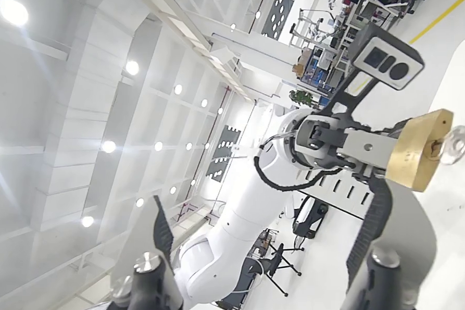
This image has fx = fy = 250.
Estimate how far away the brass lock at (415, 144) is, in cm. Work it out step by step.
True size ≈ 2.6 cm
Opposite edges: (398, 137), (440, 154)
Apparent size = √((440 - 398)² + (154 - 137)²) = 45 px
Distance = focal length · true size / apparent size = 250 · 2.6 / 45 = 14.4 cm
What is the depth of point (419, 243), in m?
0.083
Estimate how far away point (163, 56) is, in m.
4.127
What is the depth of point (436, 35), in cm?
241.3
